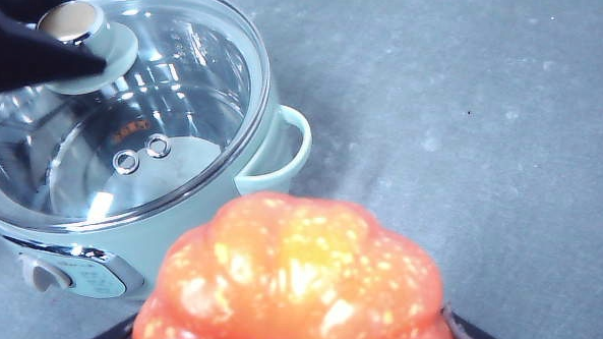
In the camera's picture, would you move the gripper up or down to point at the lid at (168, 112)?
Move the hand up.
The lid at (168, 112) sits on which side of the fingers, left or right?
Should be left.
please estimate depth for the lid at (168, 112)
The lid at (168, 112) sits about 46cm away.
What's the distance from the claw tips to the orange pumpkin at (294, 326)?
I estimate 5cm.
